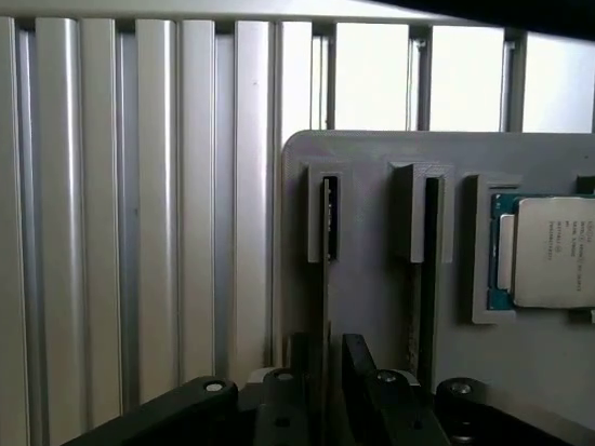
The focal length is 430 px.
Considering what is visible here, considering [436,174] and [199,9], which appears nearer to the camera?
[436,174]

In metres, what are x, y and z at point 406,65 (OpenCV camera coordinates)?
(0.045, -0.065, 0.177)

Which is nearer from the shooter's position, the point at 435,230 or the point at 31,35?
the point at 435,230

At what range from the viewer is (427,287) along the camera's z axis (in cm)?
15.1

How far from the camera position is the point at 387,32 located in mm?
176

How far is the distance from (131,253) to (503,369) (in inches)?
6.46

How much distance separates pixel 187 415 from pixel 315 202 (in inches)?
3.28

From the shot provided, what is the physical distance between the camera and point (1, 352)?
0.585 feet

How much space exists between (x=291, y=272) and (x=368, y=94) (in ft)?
0.262

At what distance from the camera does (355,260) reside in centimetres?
17.2

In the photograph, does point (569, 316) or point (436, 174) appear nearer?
point (436, 174)

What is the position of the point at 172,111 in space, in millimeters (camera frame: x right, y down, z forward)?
(-52, -46, 176)

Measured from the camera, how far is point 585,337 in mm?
176

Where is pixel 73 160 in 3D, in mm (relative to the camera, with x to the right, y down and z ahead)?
(-93, -26, 176)

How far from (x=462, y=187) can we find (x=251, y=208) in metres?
0.086

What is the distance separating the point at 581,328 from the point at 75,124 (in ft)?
0.747

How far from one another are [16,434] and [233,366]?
0.100 metres

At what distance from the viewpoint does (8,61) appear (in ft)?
0.568

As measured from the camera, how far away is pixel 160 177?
176 millimetres

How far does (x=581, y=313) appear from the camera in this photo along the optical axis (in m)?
0.176

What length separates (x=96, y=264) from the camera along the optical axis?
178 mm
